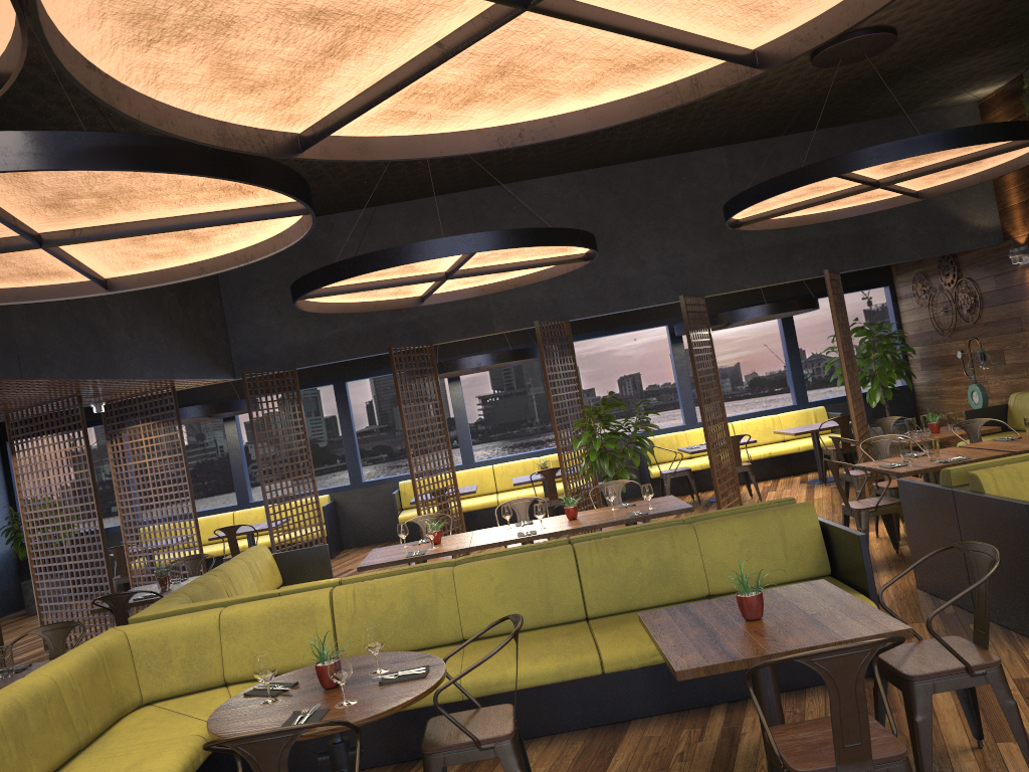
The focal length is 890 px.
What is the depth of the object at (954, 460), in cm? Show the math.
Endpoints: (936, 462), (969, 457)
Real size ≈ 26.2 cm
Size in the image = √((969 − 936)² + (462 − 457)²) = 33 px
Distance = focal length × real size ÷ size in the image = 890 × 26.2 ÷ 33 = 706.6 cm
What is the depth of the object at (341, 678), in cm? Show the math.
Endpoints: (341, 652), (348, 706)
Real size ≈ 21.8 cm
Size in the image = √((348 − 341)² + (706 − 652)²) = 54 px
Distance = focal length × real size ÷ size in the image = 890 × 21.8 ÷ 54 = 359.3 cm
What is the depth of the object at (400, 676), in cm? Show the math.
Endpoints: (377, 679), (428, 671)
Real size ≈ 22.1 cm
Size in the image = √((428 − 377)² + (679 − 671)²) = 52 px
Distance = focal length × real size ÷ size in the image = 890 × 22.1 ÷ 52 = 378.2 cm
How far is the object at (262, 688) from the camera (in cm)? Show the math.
Endpoints: (243, 695), (298, 683)
Real size ≈ 25.0 cm
Size in the image = √((298 − 243)² + (695 − 683)²) = 56 px
Distance = focal length × real size ÷ size in the image = 890 × 25.0 ÷ 56 = 397.3 cm
